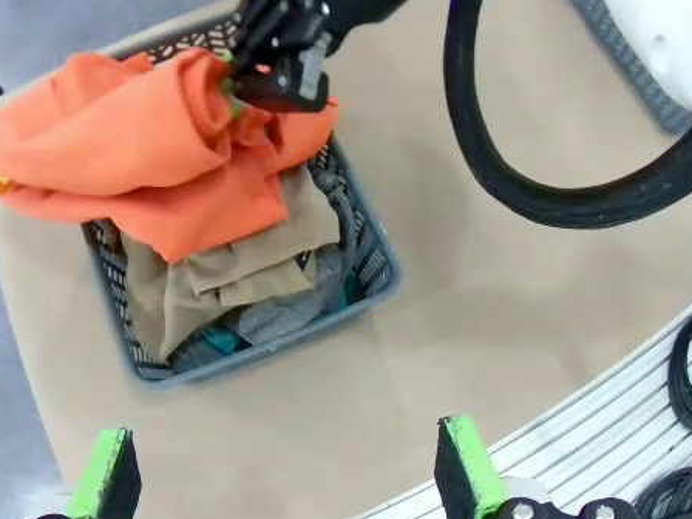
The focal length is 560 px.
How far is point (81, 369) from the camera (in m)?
0.533
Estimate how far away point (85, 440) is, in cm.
51.2
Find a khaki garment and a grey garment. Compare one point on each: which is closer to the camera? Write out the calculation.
Khaki garment: at (252, 269), depth ≈ 40.1 cm
Grey garment: at (280, 315), depth ≈ 46.1 cm
Depths: 40.1 < 46.1
Answer: khaki garment
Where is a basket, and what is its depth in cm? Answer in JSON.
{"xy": [379, 257], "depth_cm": 44.5}
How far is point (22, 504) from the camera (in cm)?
129.1
